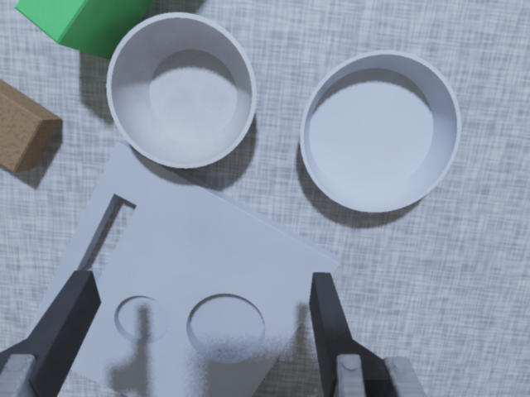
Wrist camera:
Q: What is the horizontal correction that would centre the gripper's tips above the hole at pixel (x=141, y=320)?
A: ~7.3 cm.
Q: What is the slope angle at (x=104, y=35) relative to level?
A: ~90°.
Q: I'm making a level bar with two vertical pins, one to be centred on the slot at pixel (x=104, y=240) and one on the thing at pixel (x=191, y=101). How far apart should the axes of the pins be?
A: ~9.4 cm.
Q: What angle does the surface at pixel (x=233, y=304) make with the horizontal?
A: ~0°.
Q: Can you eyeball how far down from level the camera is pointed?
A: ~76°.
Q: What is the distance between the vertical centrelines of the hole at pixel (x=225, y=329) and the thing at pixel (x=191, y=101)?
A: ~13.6 cm.
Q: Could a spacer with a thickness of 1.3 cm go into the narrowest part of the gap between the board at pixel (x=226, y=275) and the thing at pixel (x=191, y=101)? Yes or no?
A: No.
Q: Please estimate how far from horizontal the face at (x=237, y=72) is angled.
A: ~59°.
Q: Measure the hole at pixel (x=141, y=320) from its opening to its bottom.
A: ~0.6 cm.
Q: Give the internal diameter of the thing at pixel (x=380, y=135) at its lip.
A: ~7.6 cm.
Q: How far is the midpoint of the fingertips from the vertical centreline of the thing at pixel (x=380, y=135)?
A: ~9.8 cm.
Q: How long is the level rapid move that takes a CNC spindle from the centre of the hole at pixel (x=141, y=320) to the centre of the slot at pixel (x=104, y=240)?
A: ~5.3 cm.
